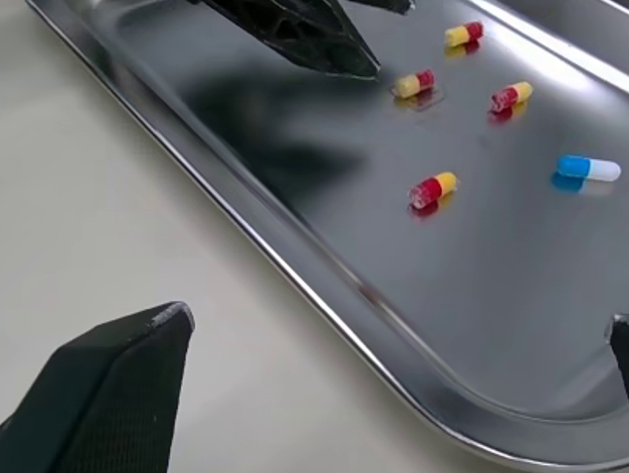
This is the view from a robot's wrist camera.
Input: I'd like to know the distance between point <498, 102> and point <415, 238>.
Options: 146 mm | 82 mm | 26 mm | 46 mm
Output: 82 mm
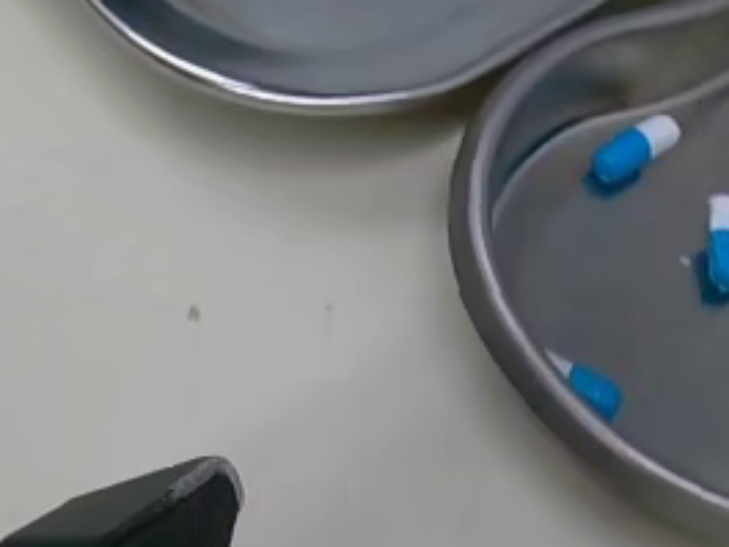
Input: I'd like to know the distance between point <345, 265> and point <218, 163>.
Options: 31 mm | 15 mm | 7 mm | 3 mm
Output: 31 mm
